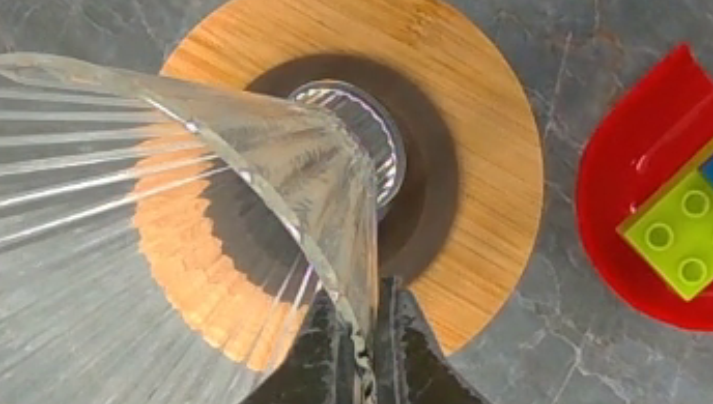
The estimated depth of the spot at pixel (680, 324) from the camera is 32 cm.
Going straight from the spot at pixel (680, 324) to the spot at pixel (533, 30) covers 12 cm.
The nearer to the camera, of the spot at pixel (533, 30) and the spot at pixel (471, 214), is the spot at pixel (471, 214).
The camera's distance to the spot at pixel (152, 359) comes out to 20 cm.
